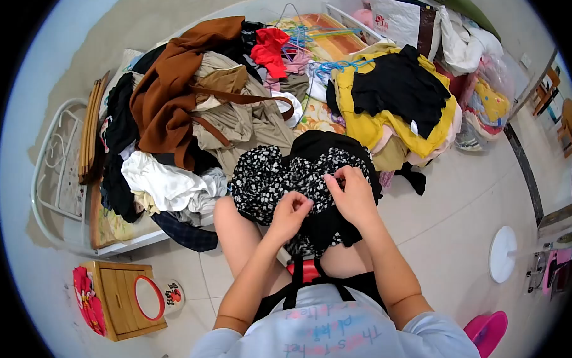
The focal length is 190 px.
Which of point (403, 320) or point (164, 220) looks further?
point (164, 220)

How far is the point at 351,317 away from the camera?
0.737ft

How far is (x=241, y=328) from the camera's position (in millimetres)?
289

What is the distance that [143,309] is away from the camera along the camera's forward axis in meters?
0.618

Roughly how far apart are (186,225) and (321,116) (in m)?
0.630

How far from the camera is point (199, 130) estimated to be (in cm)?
50.0

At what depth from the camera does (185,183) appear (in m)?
0.523

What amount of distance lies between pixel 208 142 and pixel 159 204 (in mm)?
247

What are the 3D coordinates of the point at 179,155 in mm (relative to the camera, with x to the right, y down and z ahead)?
(-279, -61, 448)

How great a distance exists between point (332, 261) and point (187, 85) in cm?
61.6

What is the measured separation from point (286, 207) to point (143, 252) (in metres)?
1.267

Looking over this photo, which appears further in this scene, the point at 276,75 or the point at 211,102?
the point at 276,75

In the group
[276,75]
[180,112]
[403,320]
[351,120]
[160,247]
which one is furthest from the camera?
[160,247]

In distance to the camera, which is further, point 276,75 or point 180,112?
point 276,75

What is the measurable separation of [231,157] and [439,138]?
67.3 cm

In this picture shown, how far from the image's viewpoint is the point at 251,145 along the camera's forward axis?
2.001 feet

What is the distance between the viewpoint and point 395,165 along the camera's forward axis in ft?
2.003

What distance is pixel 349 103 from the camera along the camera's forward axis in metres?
0.561

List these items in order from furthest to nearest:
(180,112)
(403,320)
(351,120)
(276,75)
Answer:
(276,75), (351,120), (180,112), (403,320)

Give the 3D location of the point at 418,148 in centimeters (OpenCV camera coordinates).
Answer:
(40.6, -9.6, 49.0)

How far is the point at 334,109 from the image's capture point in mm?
625

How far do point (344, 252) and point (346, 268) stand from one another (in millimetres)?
44

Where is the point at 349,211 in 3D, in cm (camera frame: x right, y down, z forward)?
(11.1, 5.7, 32.4)
